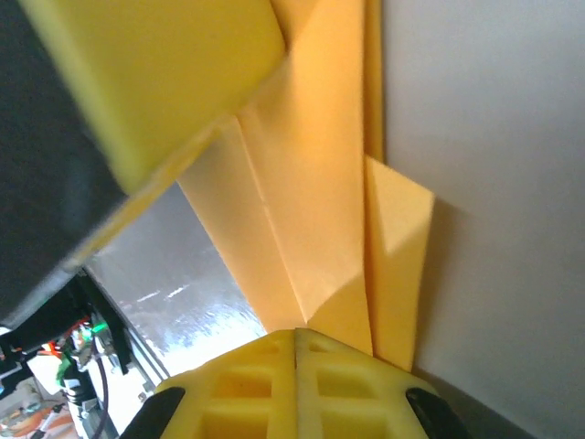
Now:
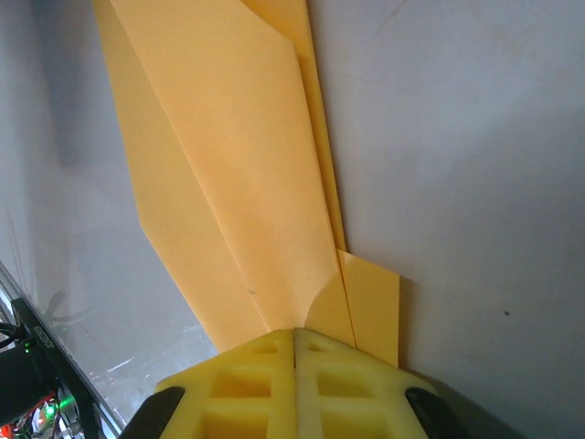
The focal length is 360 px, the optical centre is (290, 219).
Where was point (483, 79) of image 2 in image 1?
out of view
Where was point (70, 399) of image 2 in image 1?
[103, 324]
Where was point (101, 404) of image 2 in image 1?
[131, 329]
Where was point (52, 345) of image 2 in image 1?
[84, 274]
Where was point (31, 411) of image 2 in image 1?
[68, 332]
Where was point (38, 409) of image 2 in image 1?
[76, 331]
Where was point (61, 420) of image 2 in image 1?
[97, 342]
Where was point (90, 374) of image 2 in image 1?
[121, 302]
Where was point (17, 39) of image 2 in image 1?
out of view
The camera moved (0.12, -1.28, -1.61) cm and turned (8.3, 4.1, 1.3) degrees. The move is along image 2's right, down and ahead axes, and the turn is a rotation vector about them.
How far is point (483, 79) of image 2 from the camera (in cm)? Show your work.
Match in image 1: out of view, so can't triangulate
Estimated depth ≈ 5.3 cm
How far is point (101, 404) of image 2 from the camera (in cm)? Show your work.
Match in image 1: (131, 329)
Lens distortion: small
With the camera's turn undone = (131, 329) rotated by (-8.3, -4.1, -1.3) degrees = (92, 399)
Parallax in x = 92 - 101 = -9 px, too small to triangulate
Estimated depth ≈ 26.9 cm
